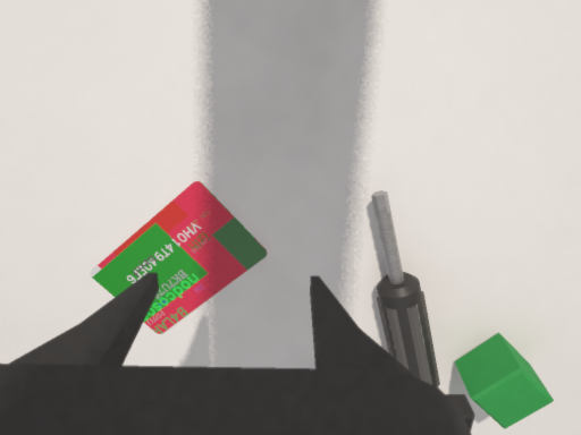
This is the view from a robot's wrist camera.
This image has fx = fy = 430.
Please estimate how far the card at pixel column 182, row 256 lies from the block at pixel column 502, row 382. Report lengths in cm. Just the number.
Answer: 17.7
Compare the depth of pixel column 35, row 8 and the block at pixel column 502, row 382. Which is farther?
Answer: block at pixel column 502, row 382
Calculate the distance from pixel column 485, row 248 to the screwdriver at pixel column 403, row 304. Report lengths in cm. Just the number.
Answer: 5.3
In the actual world, pixel column 0, row 235 is how far from pixel column 254, row 247? Report lengths in cm. Just the number.
Answer: 13.6
Judge whether pixel column 560, row 105 lies more than 40 centimetres away from the camera.
Answer: No.
Quick one: depth of the card at pixel column 182, row 256? Report lengths in cm. Just the number.
Answer: 23.0
